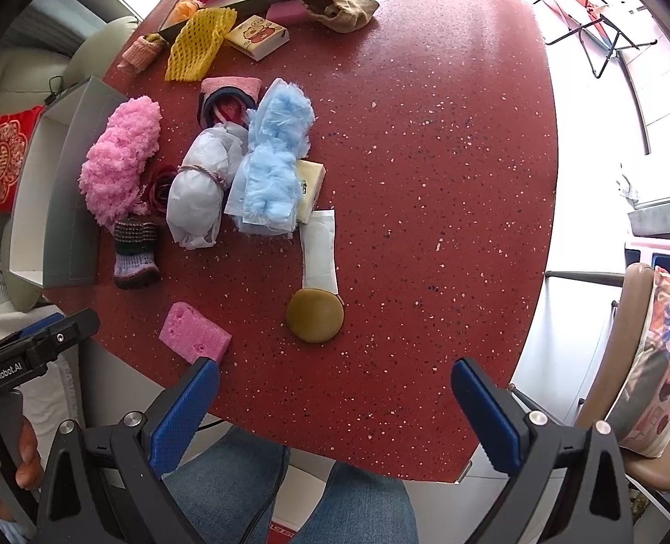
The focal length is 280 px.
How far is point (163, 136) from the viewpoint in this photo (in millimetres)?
271

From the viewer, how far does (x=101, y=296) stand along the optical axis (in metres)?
0.283

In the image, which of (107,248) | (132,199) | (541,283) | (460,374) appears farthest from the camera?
(107,248)

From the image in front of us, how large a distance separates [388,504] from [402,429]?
0.472 ft

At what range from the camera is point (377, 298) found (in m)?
0.248

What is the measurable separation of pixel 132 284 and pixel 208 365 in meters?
0.204

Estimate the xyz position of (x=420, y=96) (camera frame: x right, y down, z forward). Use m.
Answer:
(0.091, -0.187, 0.240)

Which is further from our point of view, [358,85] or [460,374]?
[358,85]

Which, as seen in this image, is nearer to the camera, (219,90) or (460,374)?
(460,374)

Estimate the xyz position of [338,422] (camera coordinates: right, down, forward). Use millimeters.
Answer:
(3, 152, 251)

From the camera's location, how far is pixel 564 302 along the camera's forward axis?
2.353 feet

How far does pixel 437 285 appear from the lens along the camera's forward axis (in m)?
0.241

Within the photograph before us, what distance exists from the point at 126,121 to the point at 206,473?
448 millimetres

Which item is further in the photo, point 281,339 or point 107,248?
point 107,248

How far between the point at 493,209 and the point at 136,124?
0.393 metres

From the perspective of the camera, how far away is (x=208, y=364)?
0.101 meters

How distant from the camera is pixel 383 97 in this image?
0.801ft

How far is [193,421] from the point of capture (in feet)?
0.269

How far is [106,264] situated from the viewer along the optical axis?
0.924 ft

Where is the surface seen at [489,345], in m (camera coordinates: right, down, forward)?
(0.152, 0.071, 0.234)

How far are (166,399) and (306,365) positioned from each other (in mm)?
188

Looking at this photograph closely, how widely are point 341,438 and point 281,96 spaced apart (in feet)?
1.076

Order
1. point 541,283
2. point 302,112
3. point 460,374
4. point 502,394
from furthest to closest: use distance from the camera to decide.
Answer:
point 541,283, point 302,112, point 460,374, point 502,394
